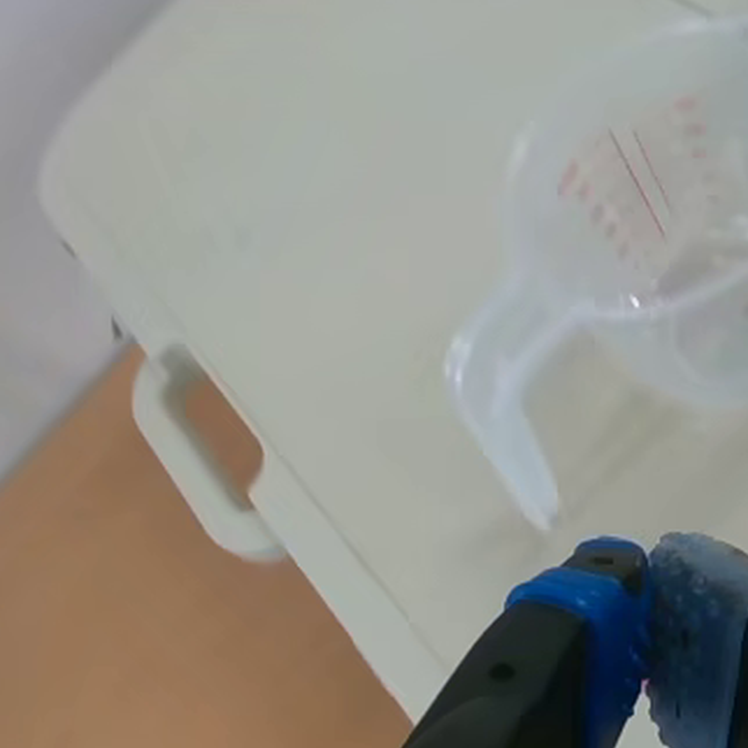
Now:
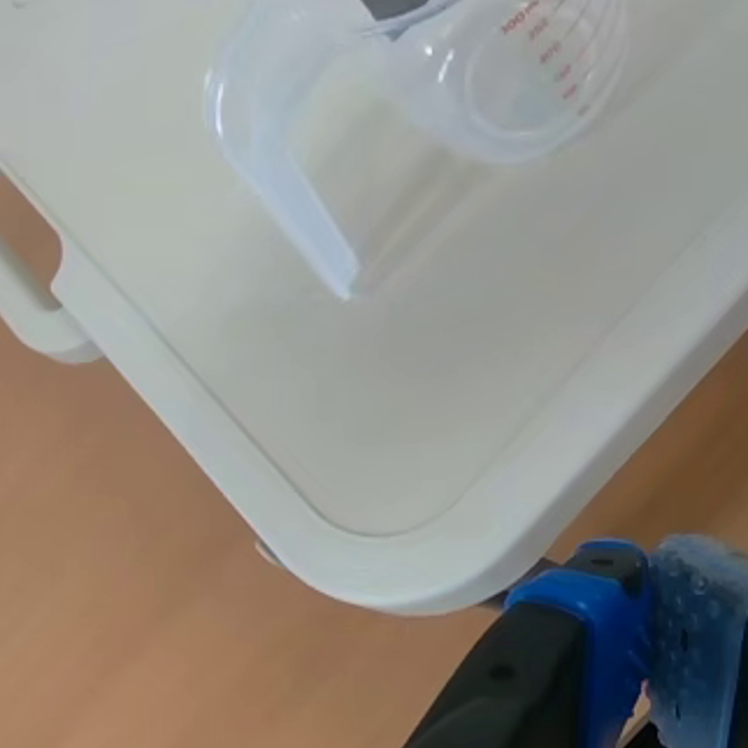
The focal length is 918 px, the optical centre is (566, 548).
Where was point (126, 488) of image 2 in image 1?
[263, 659]
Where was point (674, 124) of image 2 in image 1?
out of view
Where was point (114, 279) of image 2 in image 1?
[312, 491]
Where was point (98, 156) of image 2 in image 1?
[305, 373]
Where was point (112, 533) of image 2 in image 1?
[245, 702]
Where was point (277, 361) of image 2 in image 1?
[470, 584]
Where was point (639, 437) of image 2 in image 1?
out of view
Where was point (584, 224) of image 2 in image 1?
out of view
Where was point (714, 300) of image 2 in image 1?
out of view
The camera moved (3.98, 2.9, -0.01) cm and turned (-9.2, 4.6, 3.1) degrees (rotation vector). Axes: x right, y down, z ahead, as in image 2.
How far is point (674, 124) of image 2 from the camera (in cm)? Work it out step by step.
In image 1: out of view, so can't triangulate
Estimated depth ≈ 28.2 cm
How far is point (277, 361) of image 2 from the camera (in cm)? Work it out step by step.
In image 1: (470, 584)
Lens distortion: small
Without the rotation = (470, 584) rotated by (9.2, -4.6, -3.1) degrees = (392, 443)
Parallax in x = 392 - 277 = 115 px
Pixels from centre = 392 - 566 = -174 px
Depth = (focal length * move right - pixels from centre * move ahead) / parallax = (918 * 3.98 - (-174) * (-0.01)) / 115 = (3653.64 - 1.74) / 115 = 3651.9 / 115 = 31.8 cm
